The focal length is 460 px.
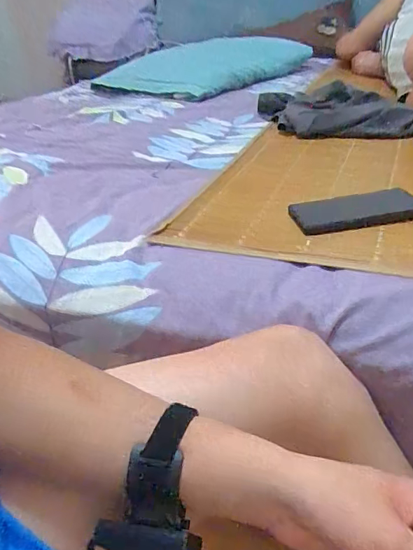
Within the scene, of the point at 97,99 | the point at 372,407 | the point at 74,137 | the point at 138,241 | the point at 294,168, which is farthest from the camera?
the point at 97,99

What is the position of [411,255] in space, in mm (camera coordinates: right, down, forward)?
(232, -21, 509)

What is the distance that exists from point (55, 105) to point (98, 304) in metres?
1.00

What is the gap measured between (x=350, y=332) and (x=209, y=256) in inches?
7.67

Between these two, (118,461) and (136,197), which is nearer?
(118,461)

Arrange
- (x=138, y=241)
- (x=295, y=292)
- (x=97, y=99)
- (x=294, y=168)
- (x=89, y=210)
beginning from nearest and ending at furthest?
(x=295, y=292)
(x=138, y=241)
(x=89, y=210)
(x=294, y=168)
(x=97, y=99)

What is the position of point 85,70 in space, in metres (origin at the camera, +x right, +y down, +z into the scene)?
(-0.622, -1.049, 2.446)

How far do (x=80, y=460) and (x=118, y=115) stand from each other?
3.367 feet

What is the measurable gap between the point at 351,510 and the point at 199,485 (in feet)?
0.33

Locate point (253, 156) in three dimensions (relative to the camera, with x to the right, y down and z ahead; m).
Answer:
(0.087, -0.215, 0.843)

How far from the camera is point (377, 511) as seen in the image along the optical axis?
0.904ft

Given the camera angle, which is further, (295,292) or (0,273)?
(0,273)

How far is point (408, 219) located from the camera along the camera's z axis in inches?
22.33

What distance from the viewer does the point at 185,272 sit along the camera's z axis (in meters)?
0.54

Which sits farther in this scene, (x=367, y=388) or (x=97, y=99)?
(x=97, y=99)

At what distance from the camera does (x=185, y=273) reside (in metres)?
0.54

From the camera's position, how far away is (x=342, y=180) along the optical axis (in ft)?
2.65

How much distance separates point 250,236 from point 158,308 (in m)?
0.15

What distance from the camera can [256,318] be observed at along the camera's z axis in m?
0.48

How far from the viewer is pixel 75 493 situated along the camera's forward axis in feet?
1.12

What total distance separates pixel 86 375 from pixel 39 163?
0.66 m

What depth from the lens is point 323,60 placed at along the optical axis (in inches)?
66.42

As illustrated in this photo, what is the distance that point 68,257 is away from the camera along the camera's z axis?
0.58 metres
